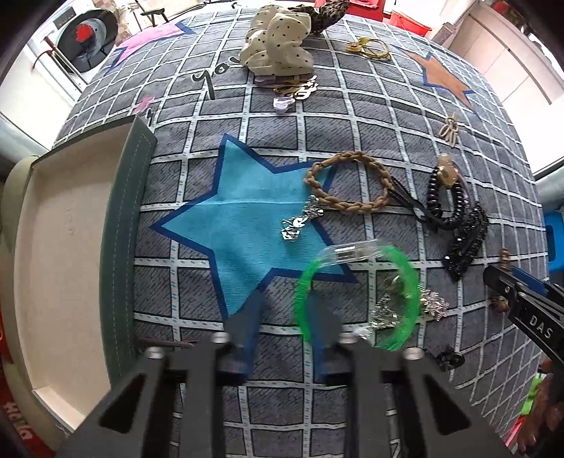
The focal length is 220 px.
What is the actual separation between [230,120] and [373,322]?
0.184 metres

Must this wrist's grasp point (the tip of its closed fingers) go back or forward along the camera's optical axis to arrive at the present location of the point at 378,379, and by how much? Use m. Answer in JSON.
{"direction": "back", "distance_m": 0.076}

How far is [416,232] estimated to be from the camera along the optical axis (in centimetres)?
13.9

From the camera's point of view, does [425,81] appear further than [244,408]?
Yes

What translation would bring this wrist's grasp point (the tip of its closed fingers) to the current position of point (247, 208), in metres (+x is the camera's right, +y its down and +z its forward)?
(-0.024, -0.055, 0.008)

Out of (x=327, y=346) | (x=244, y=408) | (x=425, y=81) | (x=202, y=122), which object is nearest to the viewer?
(x=327, y=346)

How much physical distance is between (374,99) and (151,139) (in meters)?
0.199

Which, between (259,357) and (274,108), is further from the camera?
(274,108)

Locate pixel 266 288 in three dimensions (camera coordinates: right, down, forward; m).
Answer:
(-0.011, 0.028, 0.129)

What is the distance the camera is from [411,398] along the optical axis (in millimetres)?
45

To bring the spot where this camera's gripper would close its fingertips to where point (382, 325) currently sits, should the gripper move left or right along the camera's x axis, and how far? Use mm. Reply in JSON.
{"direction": "right", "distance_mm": 65}

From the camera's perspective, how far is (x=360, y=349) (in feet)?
0.229

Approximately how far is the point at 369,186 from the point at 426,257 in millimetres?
68

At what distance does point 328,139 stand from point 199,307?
0.488 feet

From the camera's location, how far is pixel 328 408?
0.115 metres

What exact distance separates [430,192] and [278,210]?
11.9 centimetres

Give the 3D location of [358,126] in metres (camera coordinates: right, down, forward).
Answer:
(0.060, -0.093, 0.153)

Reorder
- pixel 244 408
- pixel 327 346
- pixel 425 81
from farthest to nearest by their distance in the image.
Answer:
pixel 425 81, pixel 244 408, pixel 327 346

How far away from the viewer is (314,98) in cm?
15.7

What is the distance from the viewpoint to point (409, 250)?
0.136 m

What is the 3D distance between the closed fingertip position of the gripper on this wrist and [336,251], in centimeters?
4.4

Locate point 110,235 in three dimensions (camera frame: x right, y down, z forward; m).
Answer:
(-0.107, -0.003, 0.102)

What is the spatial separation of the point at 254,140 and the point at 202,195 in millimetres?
55

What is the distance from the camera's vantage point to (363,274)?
133mm

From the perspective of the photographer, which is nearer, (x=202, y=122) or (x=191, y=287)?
(x=191, y=287)

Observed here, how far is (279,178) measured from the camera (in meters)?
0.143

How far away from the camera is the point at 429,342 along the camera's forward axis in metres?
0.125
